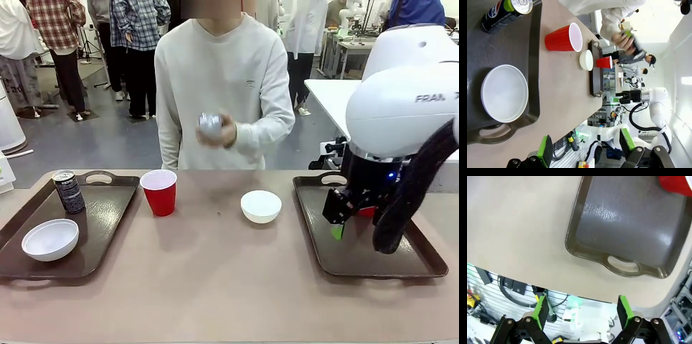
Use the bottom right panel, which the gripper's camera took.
- Checking: how far is the tray at pixel (625, 228) from my camera right now?
- about 0.261 m
- Estimate how far from the lens the spot at pixel (610, 209) is.
- about 0.245 m
- What distance is there between the spot at pixel (671, 249) and the tray at pixel (625, 228)?
- about 0.149 m
- Find the distance between the spot at pixel (578, 306) and the spot at pixel (685, 254).
- about 0.453 m
- Report the depth value at the spot at pixel (671, 249).
- about 0.273 m
